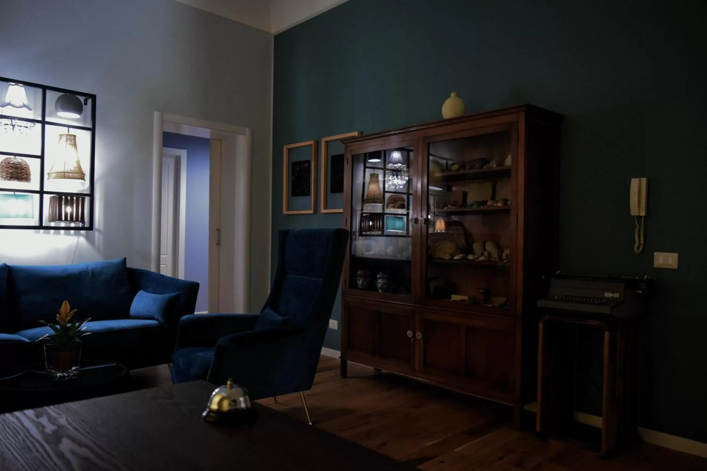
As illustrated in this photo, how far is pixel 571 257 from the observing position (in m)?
3.14

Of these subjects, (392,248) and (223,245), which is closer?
(392,248)

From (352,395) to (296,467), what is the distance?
8.02ft

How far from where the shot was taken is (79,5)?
423cm

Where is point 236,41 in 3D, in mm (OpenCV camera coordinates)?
(-1146, -1905, 5195)

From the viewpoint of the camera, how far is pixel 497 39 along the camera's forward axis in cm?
355

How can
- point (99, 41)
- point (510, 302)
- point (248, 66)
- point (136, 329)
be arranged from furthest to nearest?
point (248, 66)
point (99, 41)
point (136, 329)
point (510, 302)

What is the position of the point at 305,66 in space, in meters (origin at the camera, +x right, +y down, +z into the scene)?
(-0.46, -1.63, 5.10)

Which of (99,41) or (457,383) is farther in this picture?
(99,41)

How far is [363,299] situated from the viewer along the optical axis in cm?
392

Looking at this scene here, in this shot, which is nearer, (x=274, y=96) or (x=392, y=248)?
(x=392, y=248)

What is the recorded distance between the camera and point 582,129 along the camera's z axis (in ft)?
10.2

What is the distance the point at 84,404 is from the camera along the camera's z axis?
1584 mm

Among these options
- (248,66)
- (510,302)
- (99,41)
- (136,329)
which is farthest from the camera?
(248,66)

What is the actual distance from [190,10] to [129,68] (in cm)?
84

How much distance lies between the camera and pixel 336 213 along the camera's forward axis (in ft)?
15.3

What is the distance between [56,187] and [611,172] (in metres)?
3.90

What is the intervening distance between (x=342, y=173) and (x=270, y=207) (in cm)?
118

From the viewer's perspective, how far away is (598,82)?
3055 mm

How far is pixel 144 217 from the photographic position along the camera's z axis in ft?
15.0

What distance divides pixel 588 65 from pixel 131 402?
9.68ft

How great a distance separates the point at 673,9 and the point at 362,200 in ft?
7.32

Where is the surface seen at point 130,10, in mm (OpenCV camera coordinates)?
(-1902, -1916, 4508)
